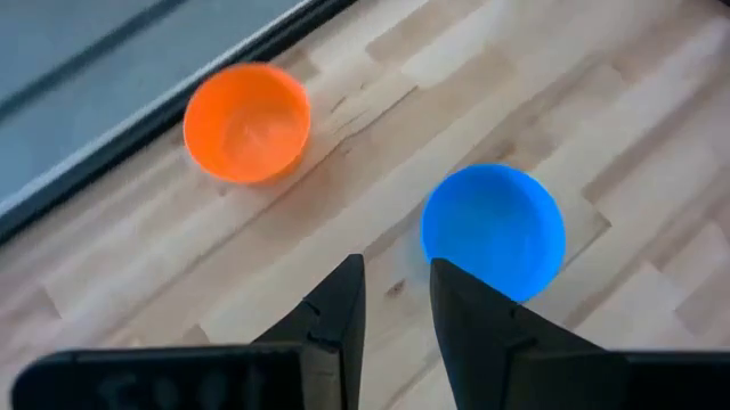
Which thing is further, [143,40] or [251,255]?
[143,40]

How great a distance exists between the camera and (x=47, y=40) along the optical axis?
144.2 centimetres

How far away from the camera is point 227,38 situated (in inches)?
55.47

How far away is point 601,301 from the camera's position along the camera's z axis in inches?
13.18

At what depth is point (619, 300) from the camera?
33.4cm

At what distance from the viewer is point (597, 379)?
0.041 metres

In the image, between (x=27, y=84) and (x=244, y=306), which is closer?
(x=244, y=306)

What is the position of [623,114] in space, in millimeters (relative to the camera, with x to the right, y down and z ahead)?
(263, -97, 377)

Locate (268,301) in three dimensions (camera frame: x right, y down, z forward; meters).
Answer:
(-0.093, 0.087, 0.346)

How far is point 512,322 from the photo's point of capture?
0.222 feet

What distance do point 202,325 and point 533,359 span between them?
0.350 m

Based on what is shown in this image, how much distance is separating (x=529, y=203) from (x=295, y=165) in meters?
0.222

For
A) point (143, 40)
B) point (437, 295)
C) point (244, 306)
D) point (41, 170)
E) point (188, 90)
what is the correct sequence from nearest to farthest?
1. point (437, 295)
2. point (244, 306)
3. point (188, 90)
4. point (41, 170)
5. point (143, 40)

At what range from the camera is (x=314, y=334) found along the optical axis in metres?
0.063

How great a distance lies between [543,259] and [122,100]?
1.541 metres

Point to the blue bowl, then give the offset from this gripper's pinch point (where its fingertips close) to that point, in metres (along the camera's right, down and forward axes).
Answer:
(494, 228), offset (0.111, 0.000, 0.245)

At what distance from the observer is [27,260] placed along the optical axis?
0.363 meters

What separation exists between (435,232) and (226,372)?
12.64 inches
